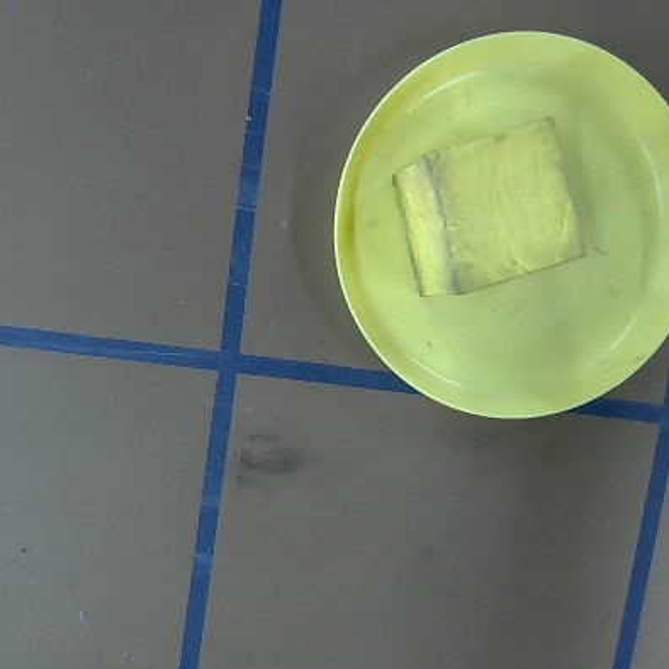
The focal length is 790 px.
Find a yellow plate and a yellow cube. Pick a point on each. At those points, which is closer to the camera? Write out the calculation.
Yellow plate: pixel (539, 343), depth ≈ 40.4 cm
Yellow cube: pixel (486, 204), depth ≈ 33.5 cm
Compare the depths: 33.5 < 40.4
Closer: yellow cube
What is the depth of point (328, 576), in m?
0.416
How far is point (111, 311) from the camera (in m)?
0.391
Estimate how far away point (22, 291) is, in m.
0.387
